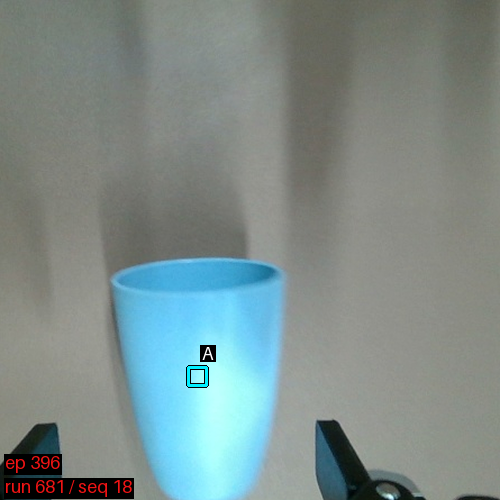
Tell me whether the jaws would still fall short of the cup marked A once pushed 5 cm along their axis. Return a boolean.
False
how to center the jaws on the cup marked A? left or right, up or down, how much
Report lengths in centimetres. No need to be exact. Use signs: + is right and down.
0, -1
